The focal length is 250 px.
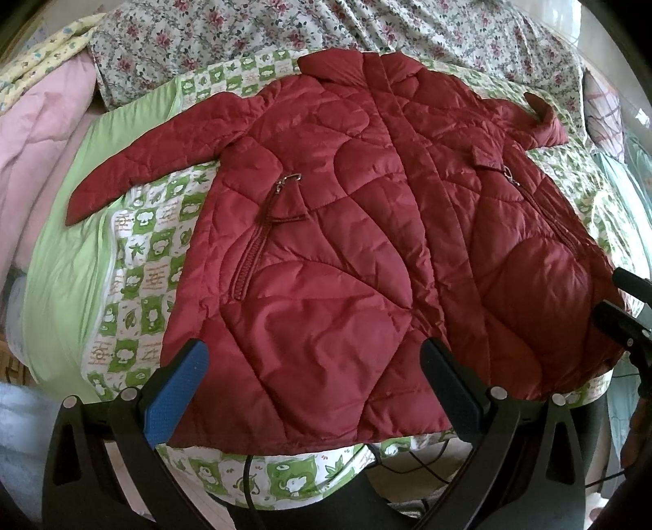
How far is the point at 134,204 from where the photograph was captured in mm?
317

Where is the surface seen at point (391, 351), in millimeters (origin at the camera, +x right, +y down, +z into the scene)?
(60, 66, 182)

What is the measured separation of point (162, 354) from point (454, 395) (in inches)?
7.74

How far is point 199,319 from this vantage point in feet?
0.619

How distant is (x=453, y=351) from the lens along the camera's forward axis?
184mm

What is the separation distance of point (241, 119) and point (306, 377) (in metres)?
0.369

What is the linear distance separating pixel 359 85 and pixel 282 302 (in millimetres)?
430

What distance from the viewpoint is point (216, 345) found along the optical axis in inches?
7.08

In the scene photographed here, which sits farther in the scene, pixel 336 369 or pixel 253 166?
pixel 253 166

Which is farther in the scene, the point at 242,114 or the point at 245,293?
the point at 242,114

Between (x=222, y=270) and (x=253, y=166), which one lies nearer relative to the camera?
(x=222, y=270)

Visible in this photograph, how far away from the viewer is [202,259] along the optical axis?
0.699 ft

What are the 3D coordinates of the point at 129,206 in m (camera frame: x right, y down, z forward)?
(-0.293, -0.096, 0.313)

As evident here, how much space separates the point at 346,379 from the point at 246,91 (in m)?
0.577

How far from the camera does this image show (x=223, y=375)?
16.6 cm

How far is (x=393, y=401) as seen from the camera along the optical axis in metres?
0.163

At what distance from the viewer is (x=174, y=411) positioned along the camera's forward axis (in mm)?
70
